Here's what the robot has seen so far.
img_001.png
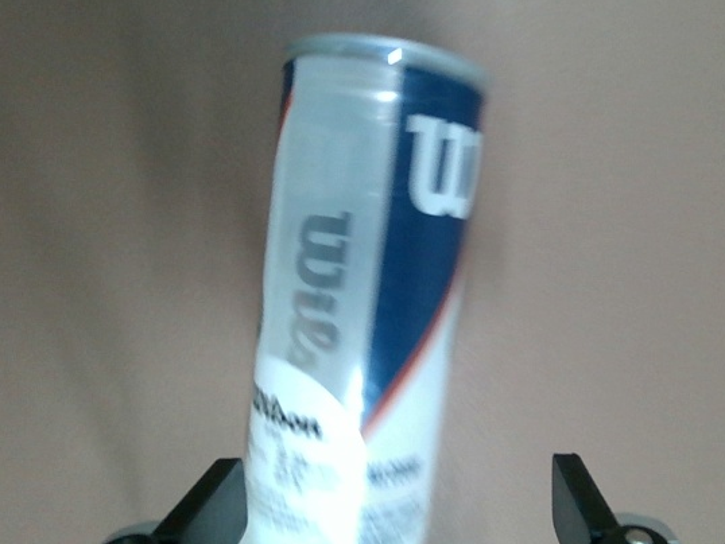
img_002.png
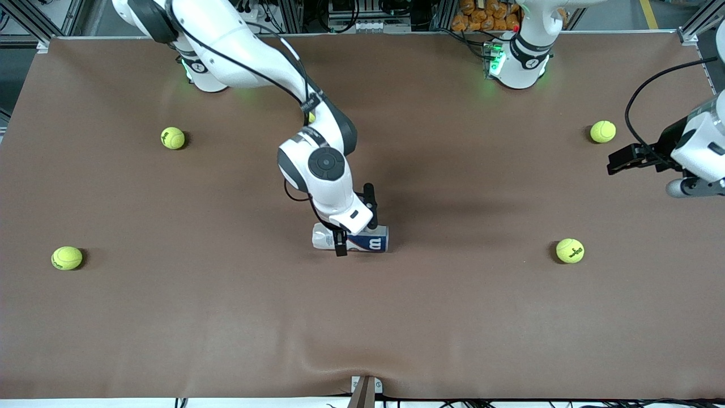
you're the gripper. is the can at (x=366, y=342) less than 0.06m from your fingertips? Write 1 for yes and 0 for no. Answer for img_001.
1
